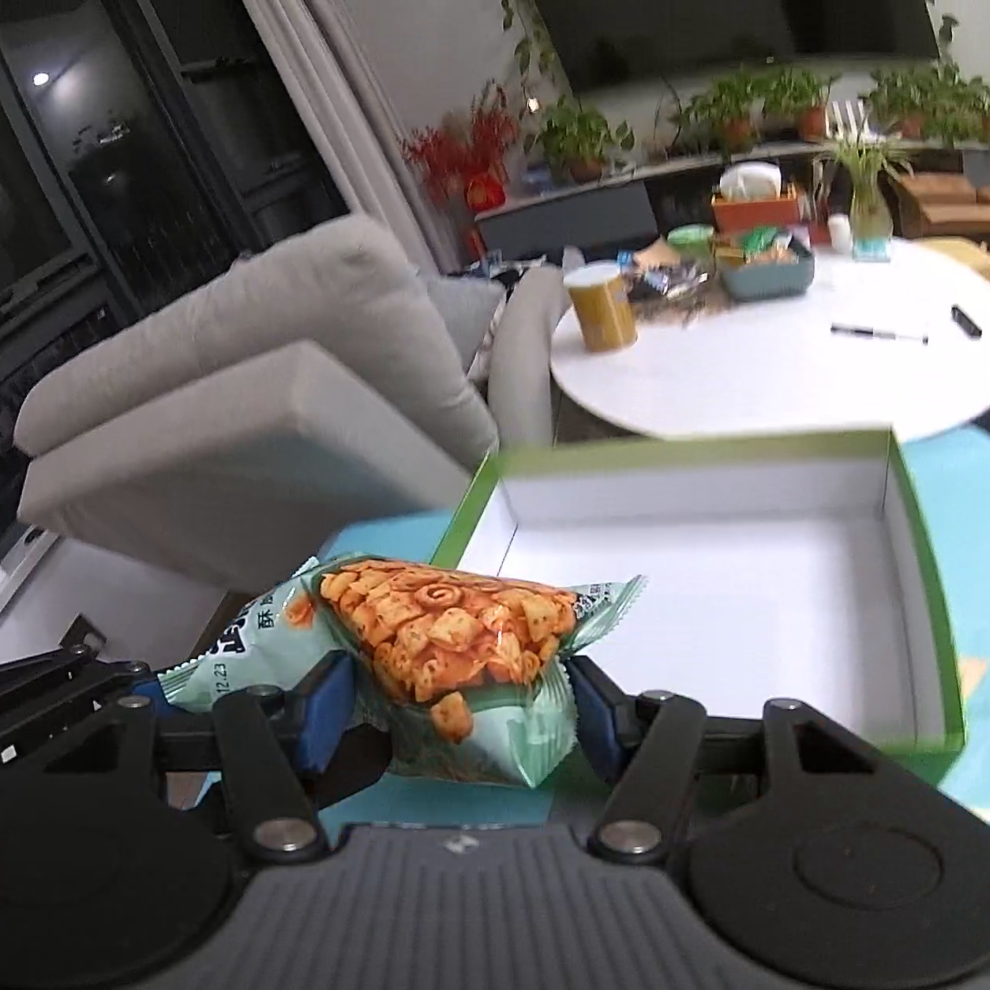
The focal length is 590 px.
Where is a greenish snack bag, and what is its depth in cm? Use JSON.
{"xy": [471, 692], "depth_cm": 11.8}
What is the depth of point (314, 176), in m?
1.91
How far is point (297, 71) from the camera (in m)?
1.59
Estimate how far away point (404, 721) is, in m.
0.13
